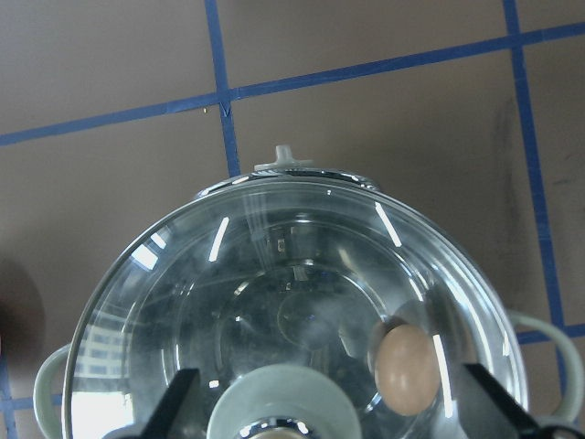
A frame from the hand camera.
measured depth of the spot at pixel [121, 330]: 10 in
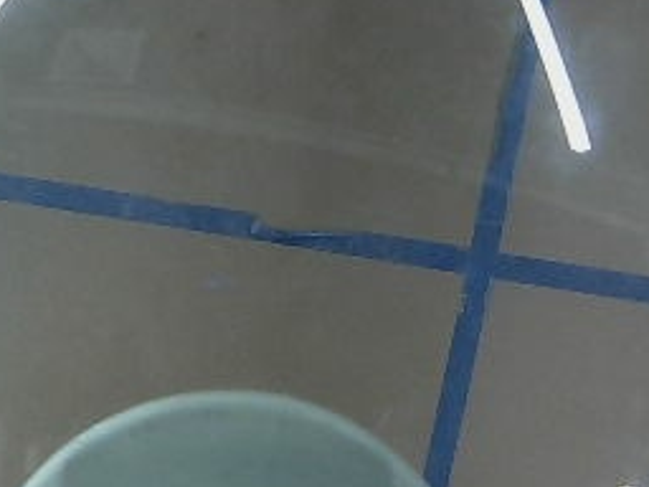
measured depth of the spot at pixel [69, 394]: 16 in
